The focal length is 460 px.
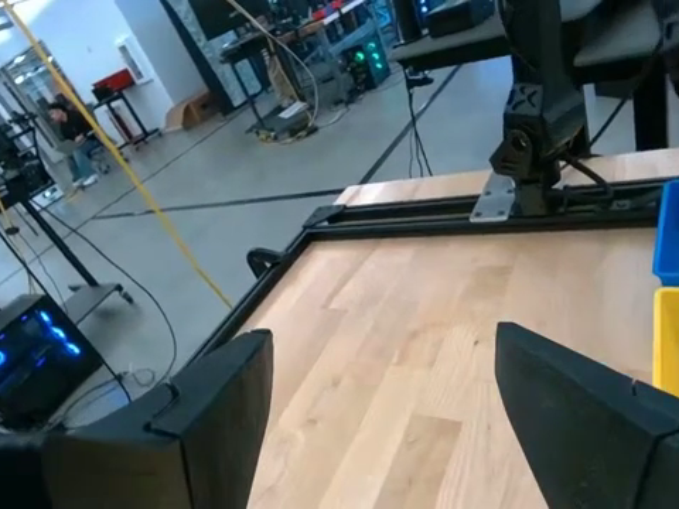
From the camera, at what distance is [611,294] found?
1.475 feet

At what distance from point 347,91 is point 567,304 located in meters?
4.90

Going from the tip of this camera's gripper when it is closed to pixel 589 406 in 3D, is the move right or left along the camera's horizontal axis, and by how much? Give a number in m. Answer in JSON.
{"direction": "right", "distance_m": 0.029}

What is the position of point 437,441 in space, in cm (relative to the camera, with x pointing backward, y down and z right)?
(-39.0, 16.1, 8.4)

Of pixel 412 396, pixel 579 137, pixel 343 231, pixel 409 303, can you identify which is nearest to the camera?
pixel 412 396

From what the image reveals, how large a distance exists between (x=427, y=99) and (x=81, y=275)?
3.02 meters

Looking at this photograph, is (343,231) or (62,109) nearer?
(343,231)

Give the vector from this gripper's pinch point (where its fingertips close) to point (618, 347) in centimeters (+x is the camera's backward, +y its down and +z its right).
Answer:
(-29.0, 6.1, 23.6)

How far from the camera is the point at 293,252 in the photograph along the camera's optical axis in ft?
2.44

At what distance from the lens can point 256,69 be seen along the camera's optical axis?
5.53 metres

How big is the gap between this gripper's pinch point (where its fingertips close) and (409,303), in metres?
0.45

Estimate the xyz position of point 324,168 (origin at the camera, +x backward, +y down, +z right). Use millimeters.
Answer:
(-3580, -665, -116)

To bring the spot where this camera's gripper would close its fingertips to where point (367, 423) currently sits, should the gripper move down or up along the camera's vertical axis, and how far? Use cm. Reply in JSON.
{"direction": "down", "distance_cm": 14.0}

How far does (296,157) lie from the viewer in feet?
13.39

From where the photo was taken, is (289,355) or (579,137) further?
(579,137)

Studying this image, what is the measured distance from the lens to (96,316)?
9.749ft

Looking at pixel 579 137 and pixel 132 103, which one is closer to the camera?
pixel 579 137

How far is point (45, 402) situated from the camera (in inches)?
86.75

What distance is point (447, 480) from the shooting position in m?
0.36

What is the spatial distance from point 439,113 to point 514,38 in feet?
10.83

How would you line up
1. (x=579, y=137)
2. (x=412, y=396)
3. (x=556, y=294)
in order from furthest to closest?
(x=579, y=137) > (x=556, y=294) > (x=412, y=396)

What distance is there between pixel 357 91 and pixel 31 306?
3966 mm

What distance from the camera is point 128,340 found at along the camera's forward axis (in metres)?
2.55

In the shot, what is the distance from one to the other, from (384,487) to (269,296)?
36.7 centimetres

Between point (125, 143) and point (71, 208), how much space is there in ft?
4.85

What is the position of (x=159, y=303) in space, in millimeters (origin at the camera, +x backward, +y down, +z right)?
(-2779, 297, -1098)

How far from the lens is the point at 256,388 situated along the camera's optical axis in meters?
0.09
